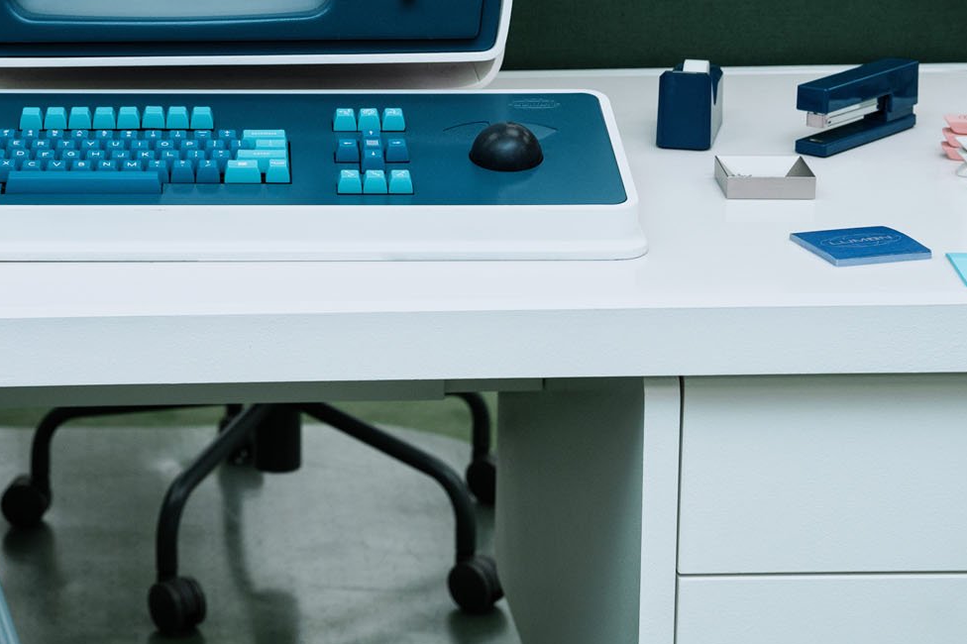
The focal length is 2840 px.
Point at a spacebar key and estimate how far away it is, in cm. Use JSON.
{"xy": [82, 183], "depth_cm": 214.5}
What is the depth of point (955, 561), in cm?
208.6
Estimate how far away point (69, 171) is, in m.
2.163
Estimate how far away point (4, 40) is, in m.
2.374
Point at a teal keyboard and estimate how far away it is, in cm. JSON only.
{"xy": [243, 179], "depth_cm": 216.5}
